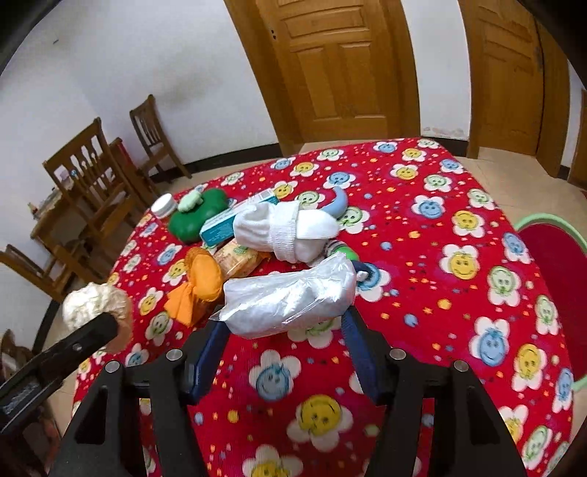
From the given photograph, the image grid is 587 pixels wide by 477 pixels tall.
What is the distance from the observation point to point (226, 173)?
1.703m

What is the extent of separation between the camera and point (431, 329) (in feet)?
0.419

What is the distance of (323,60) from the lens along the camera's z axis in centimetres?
109.0

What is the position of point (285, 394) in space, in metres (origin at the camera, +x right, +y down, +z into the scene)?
(-0.002, 0.095, 0.130)

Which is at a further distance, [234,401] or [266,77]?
[266,77]

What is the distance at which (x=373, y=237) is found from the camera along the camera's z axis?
0.196 meters

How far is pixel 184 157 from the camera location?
184.0cm

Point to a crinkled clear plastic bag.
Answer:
[289,295]

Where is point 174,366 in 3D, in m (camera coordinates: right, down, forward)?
(-0.041, 0.041, 0.066)

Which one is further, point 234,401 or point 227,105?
point 227,105

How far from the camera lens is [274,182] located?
304 mm

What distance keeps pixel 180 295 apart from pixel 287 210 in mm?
114

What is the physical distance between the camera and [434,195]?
0.676 ft

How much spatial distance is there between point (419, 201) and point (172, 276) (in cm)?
29.1

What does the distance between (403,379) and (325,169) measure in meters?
0.277

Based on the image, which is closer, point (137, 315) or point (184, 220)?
point (137, 315)

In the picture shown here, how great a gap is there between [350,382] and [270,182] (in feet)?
0.869

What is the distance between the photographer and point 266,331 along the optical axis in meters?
0.104
